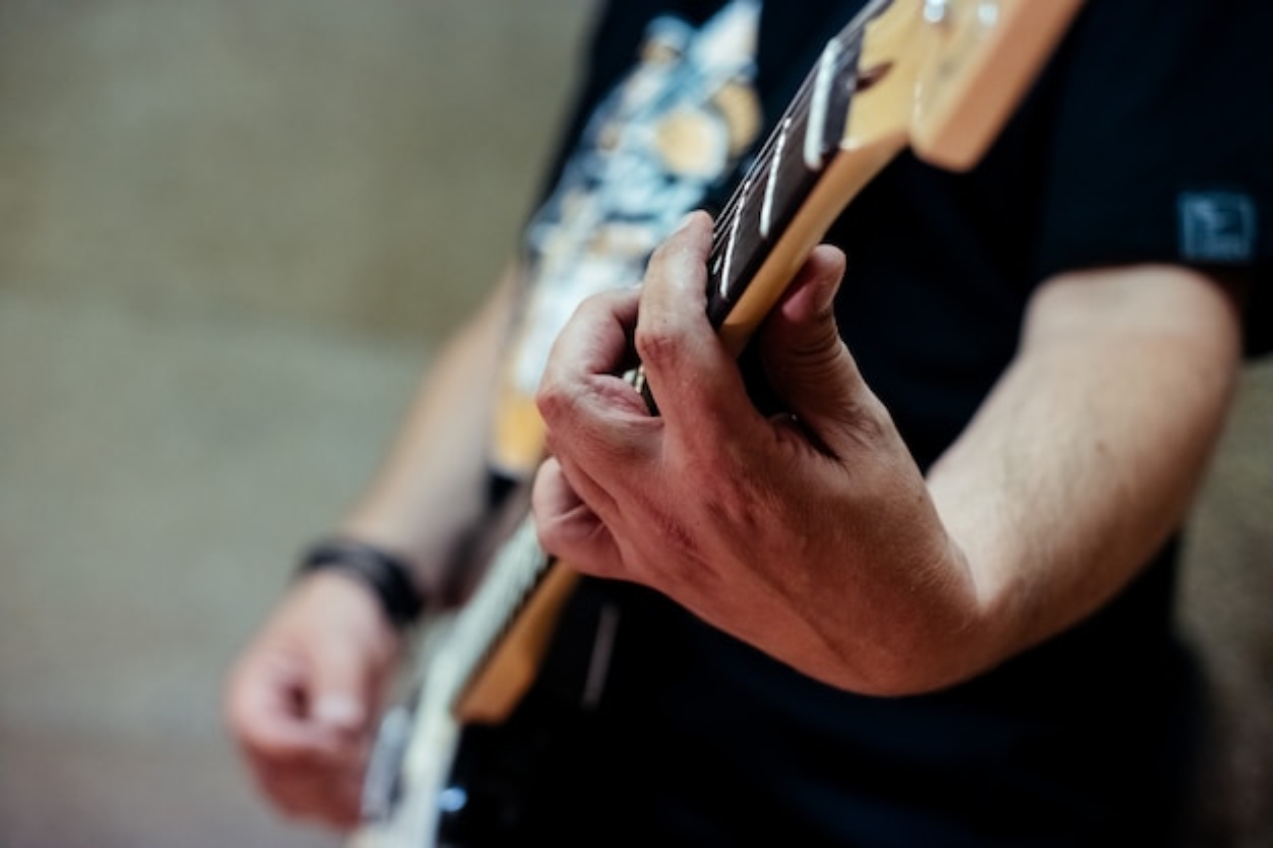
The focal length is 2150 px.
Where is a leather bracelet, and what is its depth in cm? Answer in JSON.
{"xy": [371, 576], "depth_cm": 111.9}
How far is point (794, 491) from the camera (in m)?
0.559
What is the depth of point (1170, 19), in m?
0.760
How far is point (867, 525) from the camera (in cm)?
56.9
